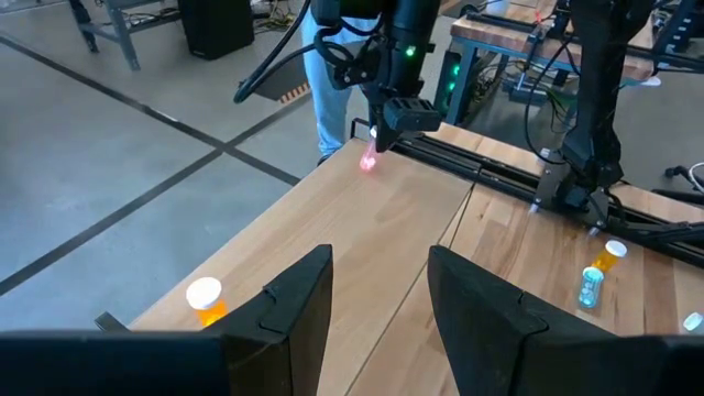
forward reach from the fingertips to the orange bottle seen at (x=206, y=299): 5.4 inches
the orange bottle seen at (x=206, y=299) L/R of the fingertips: Left
